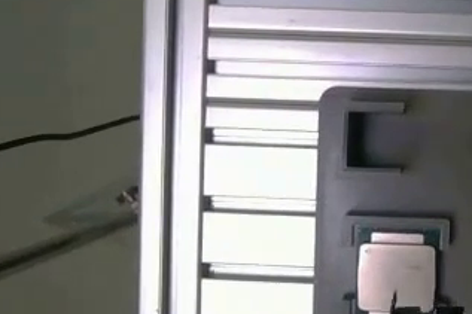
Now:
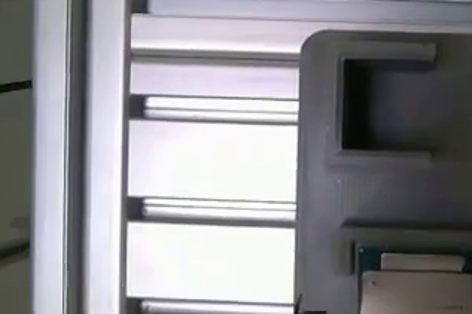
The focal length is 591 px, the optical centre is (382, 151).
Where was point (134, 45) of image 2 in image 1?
[208, 94]
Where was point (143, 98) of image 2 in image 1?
[213, 130]
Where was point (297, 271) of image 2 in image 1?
[316, 245]
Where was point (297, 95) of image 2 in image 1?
[316, 129]
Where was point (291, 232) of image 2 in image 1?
[312, 219]
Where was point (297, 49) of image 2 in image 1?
[316, 99]
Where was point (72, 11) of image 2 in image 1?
[166, 72]
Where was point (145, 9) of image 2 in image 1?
[214, 70]
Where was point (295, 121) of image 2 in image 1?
[315, 145]
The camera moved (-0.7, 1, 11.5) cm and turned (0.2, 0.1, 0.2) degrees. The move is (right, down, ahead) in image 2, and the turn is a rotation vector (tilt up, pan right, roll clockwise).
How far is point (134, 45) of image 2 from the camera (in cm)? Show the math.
In image 1: (208, 94)
Lens distortion: small
Without the rotation = (208, 94) rotated by (-0.2, -0.1, -0.2) degrees = (207, 97)
Parallax in x = 207 - 134 = 73 px
Pixels from centre = 207 - 382 = -175 px
Depth = (focal length * move right - pixels from centre * move ahead) / parallax = (591 * (-0.7) - (-175) * 11.5) / 73 = (-413.7 - (-2012.5)) / 73 = 1598.8 / 73 = 21.9 cm
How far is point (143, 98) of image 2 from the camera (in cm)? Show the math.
In image 1: (213, 130)
Lens distortion: small
Without the rotation = (213, 130) rotated by (-0.2, -0.1, -0.2) degrees = (212, 133)
Parallax in x = 212 - 143 = 69 px
Pixels from centre = 212 - 382 = -170 px
Depth = (focal length * move right - pixels from centre * move ahead) / parallax = (591 * (-0.7) - (-170) * 11.5) / 69 = (-413.7 - (-1955)) / 69 = 1541.3 / 69 = 22.3 cm
